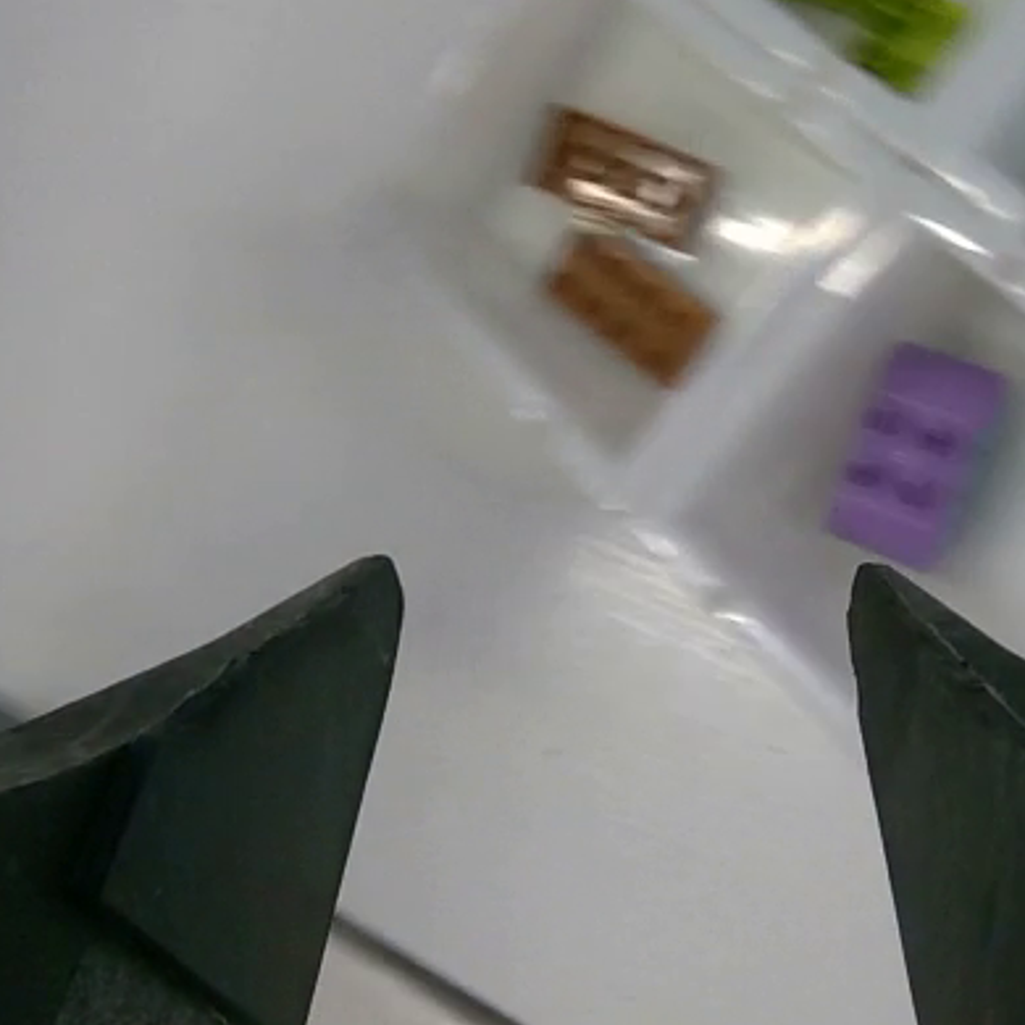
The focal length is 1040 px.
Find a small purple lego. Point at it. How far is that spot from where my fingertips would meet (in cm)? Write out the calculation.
Where the fingertips would meet: at (619, 582), depth: about 14.9 cm
Small purple lego: at (936, 406), depth: about 28.0 cm
Forward = object depth - fingertip depth = 28.0 - 14.9 = 13.1 cm
Right of the fingertips: about 8.1 cm
Down from the fingertips: about -3.2 cm
Distance = sqrt(forward^2 + right^2 + down^2) = sqrt(13.1^2 + 8.1^2 + (-3.2)^2) = 15.7 cm
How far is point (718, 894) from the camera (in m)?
0.359
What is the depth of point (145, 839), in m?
0.077
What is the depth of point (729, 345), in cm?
26.7
